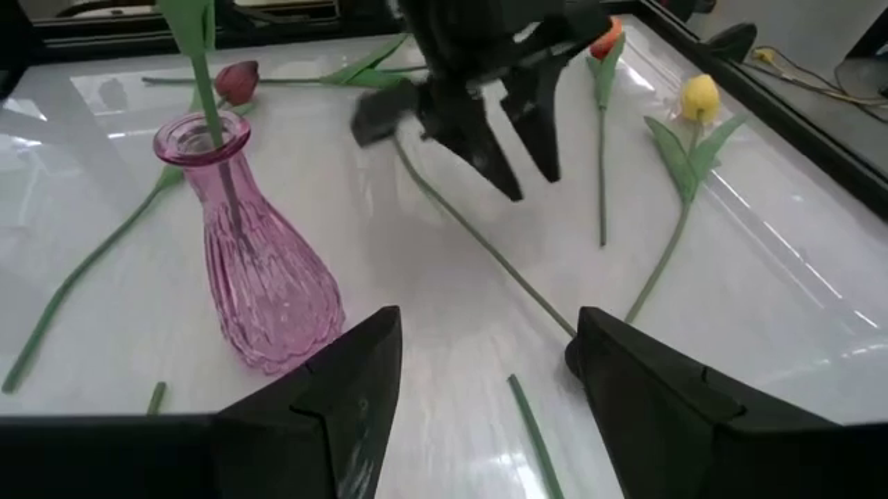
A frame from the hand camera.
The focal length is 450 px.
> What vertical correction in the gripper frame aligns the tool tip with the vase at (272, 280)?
down: 3.6 cm
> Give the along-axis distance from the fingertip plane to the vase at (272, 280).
~10.9 cm
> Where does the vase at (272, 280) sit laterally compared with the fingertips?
left: 10.0 cm
